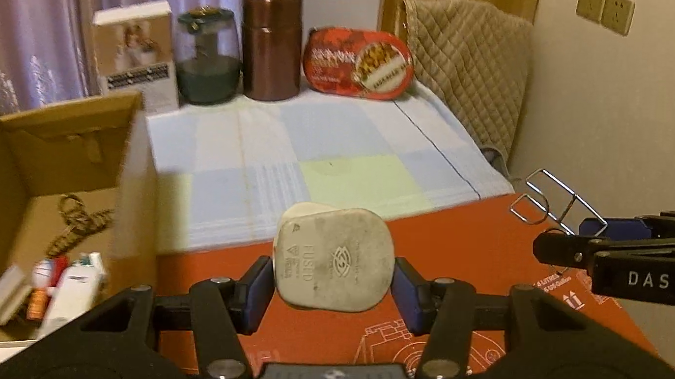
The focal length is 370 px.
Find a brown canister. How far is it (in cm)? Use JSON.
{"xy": [272, 45], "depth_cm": 60.3}
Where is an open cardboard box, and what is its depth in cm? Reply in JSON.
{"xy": [73, 168], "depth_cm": 38.5}
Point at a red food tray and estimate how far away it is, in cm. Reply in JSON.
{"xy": [361, 65], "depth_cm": 66.7}
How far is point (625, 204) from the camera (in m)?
0.70
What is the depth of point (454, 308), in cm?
8.6
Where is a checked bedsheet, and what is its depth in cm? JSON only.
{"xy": [324, 138], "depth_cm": 56.6}
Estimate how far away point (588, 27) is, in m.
0.72
